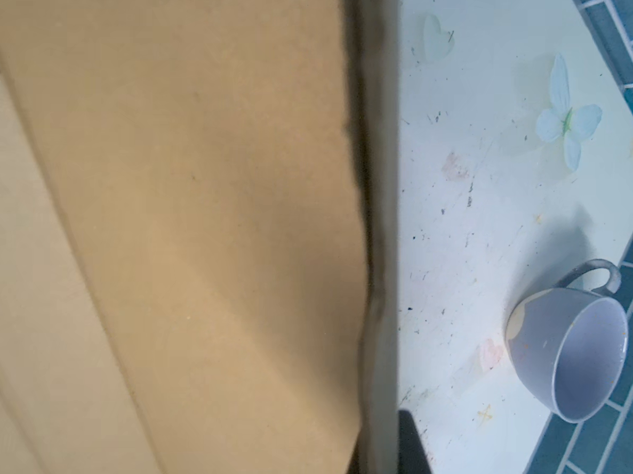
> Estimate the camera's range to the spot at [575, 99].
0.351 m.
> 0.2 m — is the spot at [481, 402] closer than that to the camera?
No.
> What is the Euclidean distance between the spot at [481, 402] and the spot at [575, 99]?
0.331 m.
